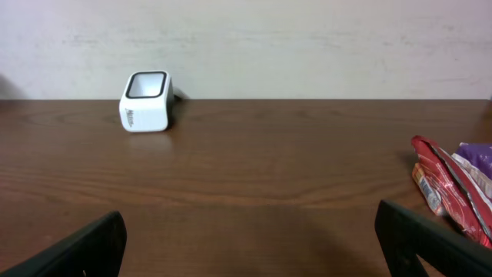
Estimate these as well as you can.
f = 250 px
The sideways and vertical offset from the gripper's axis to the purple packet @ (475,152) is 30 centimeters right and 8 centimeters down.
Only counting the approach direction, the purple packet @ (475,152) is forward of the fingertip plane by 22 centimeters.
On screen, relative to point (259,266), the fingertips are higher.
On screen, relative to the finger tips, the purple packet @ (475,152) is higher.
